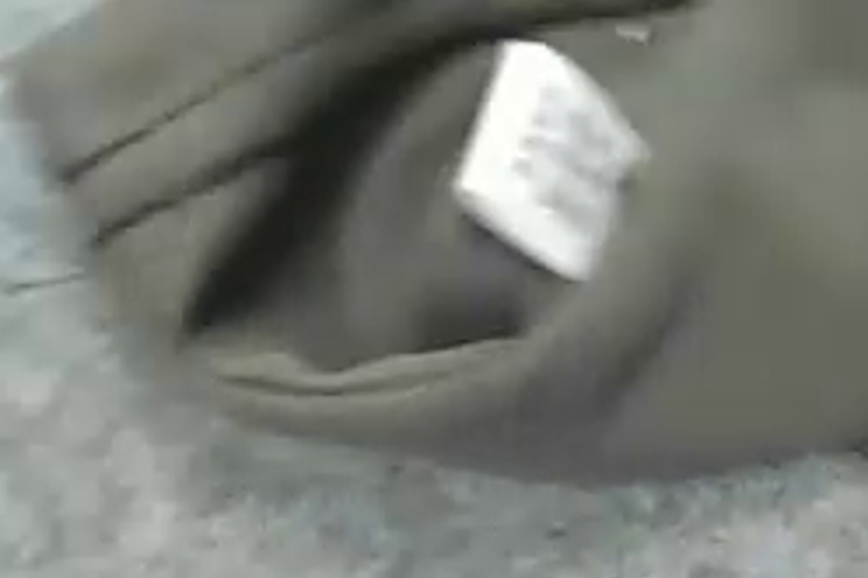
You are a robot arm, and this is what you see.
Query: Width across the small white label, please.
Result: Somewhere near 1.3 cm.
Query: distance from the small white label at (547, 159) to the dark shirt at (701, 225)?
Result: approx 1.5 cm
